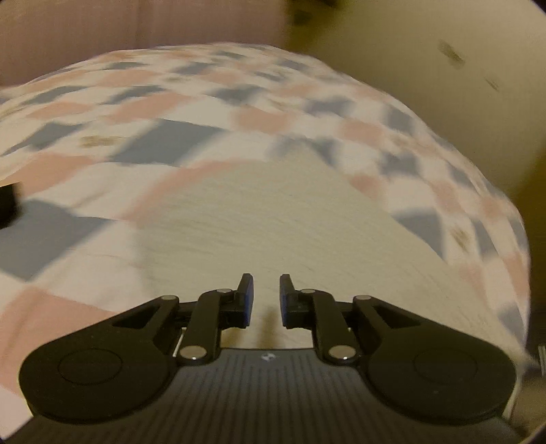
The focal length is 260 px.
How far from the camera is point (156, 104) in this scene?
0.449 metres

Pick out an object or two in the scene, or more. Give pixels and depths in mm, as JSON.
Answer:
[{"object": "pale yellowish wall", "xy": [426, 51], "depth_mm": 1262}, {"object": "bedspread", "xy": [143, 113], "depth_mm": 424}]

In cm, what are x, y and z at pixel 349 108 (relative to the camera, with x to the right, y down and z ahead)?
(22.9, -31.3, 65.6)

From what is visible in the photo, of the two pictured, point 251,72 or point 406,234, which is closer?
point 406,234

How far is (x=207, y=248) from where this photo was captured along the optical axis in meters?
0.243

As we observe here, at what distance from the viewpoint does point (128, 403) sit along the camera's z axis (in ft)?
0.128

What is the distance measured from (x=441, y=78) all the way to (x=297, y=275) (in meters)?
1.896

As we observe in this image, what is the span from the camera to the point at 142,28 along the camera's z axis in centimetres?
105.1

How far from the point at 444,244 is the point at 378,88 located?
1823 mm

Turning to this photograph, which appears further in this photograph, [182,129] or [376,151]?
[376,151]

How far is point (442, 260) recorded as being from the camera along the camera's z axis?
28.9cm

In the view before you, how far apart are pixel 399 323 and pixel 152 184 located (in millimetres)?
330

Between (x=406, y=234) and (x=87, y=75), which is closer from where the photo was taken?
(x=406, y=234)

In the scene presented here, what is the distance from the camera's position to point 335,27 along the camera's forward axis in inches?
65.28

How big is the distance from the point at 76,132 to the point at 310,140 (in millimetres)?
459

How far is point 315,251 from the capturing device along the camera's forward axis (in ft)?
0.856

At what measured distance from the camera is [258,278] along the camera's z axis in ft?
0.747

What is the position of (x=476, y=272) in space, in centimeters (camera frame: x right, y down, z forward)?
(32.5, 8.4, 29.6)
